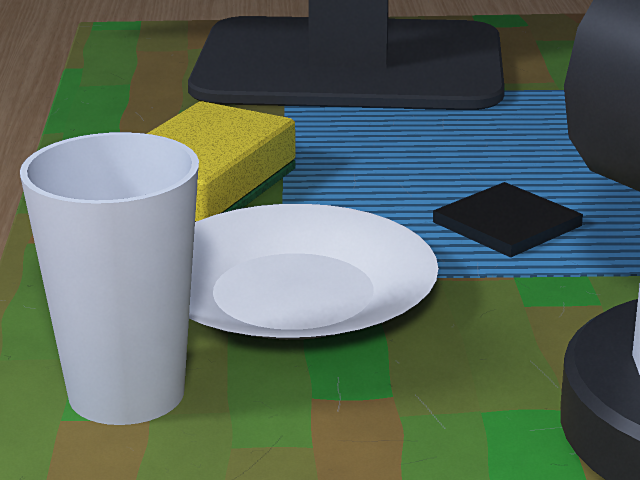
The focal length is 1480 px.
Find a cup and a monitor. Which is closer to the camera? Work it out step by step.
Cup: at (116, 267), depth ≈ 61.6 cm
Monitor: at (350, 60), depth ≈ 104.6 cm
Compare the depths: 61.6 < 104.6
Closer: cup
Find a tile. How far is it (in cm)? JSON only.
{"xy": [507, 219], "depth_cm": 82.9}
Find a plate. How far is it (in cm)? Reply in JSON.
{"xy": [305, 270], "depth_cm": 78.2}
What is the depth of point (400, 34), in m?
1.11
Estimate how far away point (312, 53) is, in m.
1.05
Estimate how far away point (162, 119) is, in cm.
99.1
